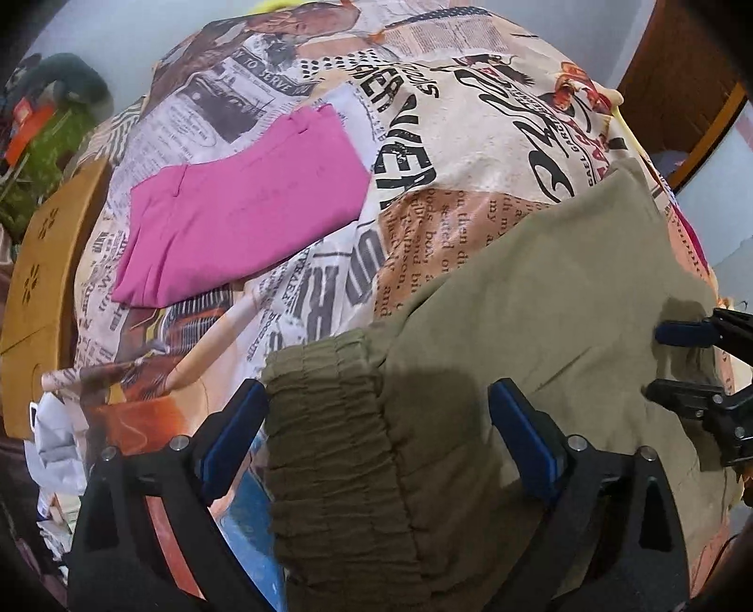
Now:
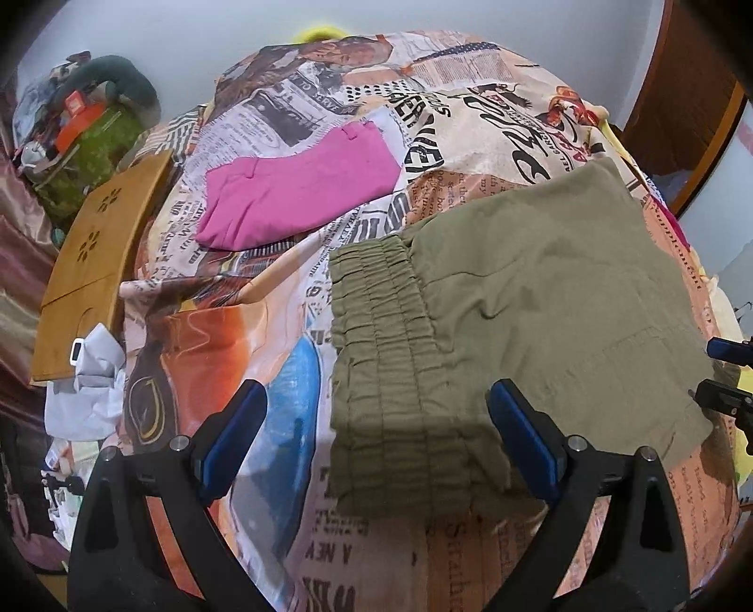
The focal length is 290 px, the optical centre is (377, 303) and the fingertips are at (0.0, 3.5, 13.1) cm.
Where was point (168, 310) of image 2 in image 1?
[99, 395]
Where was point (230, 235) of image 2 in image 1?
[150, 288]
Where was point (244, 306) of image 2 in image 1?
[178, 394]
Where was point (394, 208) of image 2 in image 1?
[360, 256]
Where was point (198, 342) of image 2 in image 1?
[136, 442]
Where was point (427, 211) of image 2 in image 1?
[410, 261]
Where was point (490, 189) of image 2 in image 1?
[502, 214]
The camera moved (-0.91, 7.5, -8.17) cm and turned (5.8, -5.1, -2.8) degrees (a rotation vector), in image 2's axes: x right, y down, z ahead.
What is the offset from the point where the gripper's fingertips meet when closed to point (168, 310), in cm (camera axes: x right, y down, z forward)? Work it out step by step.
Match in image 1: (99, 395)
Lens distortion: too large to triangulate
Depth by eye ≈ 23.7 cm
Right of the camera ≈ -21.1 cm
Down from the camera ≈ 0.6 cm
Offset = (right, down, depth) − fingertips = (-21.1, 0.6, 23.7) − (0.0, 3.5, 13.1) = (-21.1, -2.9, 10.6) cm
Is that point where the fingertips would close? no
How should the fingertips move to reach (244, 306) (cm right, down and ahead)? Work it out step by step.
Match in image 1: (178, 394)
Lens distortion: too large to triangulate
Depth by eye ≈ 25.8 cm
Right of the camera ≈ -12.8 cm
Down from the camera ≈ 0.3 cm
Offset = (right, down, depth) − fingertips = (-12.8, 0.3, 25.8) − (0.0, 3.5, 13.1) = (-12.8, -3.2, 12.7) cm
Is that point where the fingertips would close? no
